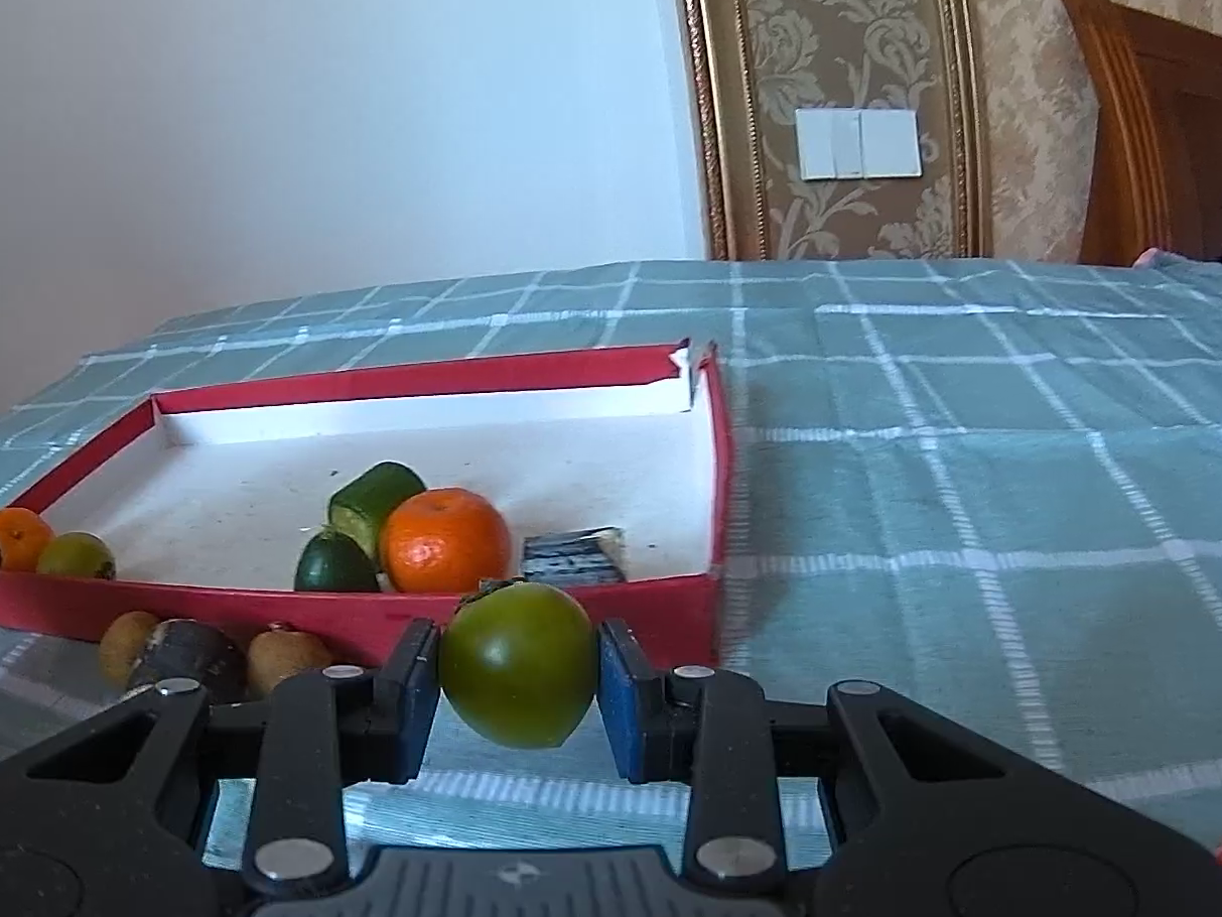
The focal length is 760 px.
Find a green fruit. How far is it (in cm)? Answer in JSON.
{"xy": [515, 651], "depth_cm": 12.4}
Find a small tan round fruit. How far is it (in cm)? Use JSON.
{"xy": [123, 642], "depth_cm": 21.2}
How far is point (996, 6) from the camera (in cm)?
75.7
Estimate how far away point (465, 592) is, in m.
0.235
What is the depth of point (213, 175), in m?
0.901
